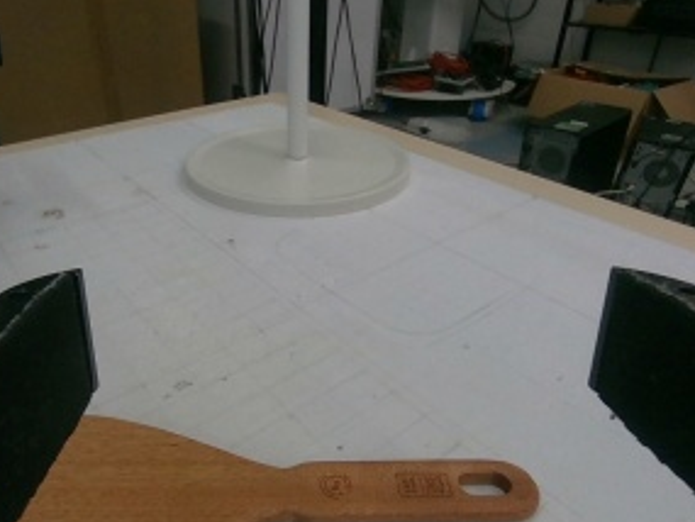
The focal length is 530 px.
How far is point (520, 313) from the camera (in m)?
0.302
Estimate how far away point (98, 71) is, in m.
1.824
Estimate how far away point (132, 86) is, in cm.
190.5
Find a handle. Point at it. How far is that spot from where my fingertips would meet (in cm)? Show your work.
Where the fingertips would meet: pixel (326, 298), depth ≈ 11.2 cm
Handle: pixel (447, 491), depth ≈ 19.5 cm
Ahead = object depth - fingertip depth = 19.5 - 11.2 = 8.3 cm
Right of the fingertips ≈ 5.1 cm
Down from the fingertips ≈ 7.6 cm
Distance = √(ahead² + right² + down²) = √(8.3² + 5.1² + 7.6²) = 12.4 cm
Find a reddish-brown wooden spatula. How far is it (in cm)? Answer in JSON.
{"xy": [147, 493], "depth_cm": 20.2}
